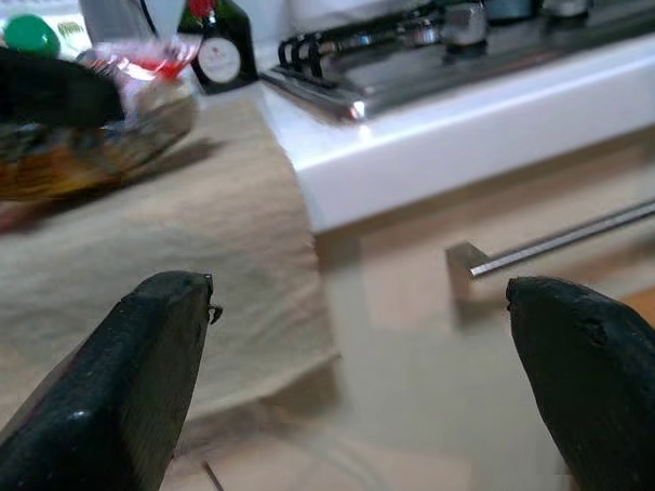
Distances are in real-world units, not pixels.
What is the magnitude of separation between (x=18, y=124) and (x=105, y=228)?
0.06 metres

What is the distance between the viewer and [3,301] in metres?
0.18

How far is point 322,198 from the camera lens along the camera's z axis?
0.21 meters

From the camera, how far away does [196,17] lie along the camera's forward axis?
56.2 cm

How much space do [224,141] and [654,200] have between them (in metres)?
0.27

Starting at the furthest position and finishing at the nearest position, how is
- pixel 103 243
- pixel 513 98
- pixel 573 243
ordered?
pixel 573 243 > pixel 513 98 > pixel 103 243

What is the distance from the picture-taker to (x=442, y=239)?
9.95 inches

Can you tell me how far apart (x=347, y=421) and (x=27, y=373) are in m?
0.19

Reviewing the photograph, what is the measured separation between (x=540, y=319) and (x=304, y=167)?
139 mm

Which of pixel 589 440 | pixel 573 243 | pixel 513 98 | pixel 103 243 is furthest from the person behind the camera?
pixel 573 243

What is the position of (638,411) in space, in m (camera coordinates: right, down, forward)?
(0.043, 0.023, 0.060)

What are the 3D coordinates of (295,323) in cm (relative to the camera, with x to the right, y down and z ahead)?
(-1.6, 4.0, 21.9)

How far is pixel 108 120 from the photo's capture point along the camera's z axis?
196 millimetres

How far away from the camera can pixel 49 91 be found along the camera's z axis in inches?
6.97

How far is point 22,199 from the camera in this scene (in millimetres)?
209

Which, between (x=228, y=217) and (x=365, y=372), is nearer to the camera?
(x=228, y=217)

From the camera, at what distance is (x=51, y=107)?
0.592ft

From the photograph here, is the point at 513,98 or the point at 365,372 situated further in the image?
the point at 365,372

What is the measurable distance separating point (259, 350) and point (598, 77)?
22.6 centimetres

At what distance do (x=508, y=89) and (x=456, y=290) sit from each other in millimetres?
120

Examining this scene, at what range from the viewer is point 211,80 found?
0.59 meters

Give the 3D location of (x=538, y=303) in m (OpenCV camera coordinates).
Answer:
(0.043, 0.012, 0.088)

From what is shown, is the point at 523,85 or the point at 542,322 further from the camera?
the point at 523,85
